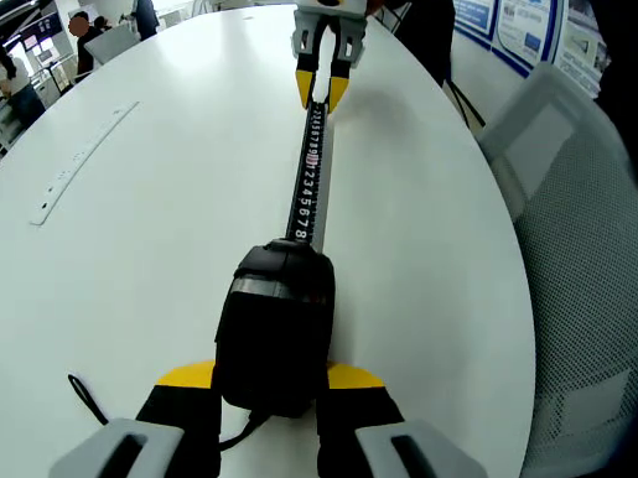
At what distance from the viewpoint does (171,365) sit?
5.64 inches

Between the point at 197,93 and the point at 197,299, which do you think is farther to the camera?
the point at 197,93

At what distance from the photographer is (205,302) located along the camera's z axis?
0.563 ft

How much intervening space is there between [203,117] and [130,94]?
0.913ft

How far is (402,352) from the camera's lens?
0.536 ft

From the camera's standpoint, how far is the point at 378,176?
0.832 ft

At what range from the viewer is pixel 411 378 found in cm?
15.3

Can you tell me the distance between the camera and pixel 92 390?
0.117m

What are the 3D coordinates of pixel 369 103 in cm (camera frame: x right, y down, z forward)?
(7.9, -19.6, 34.2)

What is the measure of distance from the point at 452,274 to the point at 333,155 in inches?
6.50

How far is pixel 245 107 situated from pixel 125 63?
0.739m

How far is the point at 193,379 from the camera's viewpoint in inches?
3.29

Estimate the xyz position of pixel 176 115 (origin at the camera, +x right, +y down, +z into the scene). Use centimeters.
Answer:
(-20.2, -18.4, 31.2)

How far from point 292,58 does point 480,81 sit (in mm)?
2434

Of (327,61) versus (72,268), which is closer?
(72,268)

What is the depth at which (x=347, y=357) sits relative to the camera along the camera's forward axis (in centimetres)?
16.0

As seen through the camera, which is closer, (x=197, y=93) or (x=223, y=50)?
(x=197, y=93)

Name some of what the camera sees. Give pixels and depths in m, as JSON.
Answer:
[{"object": "case", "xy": [274, 331], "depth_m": 0.087}, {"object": "blade", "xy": [311, 171], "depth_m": 0.238}]
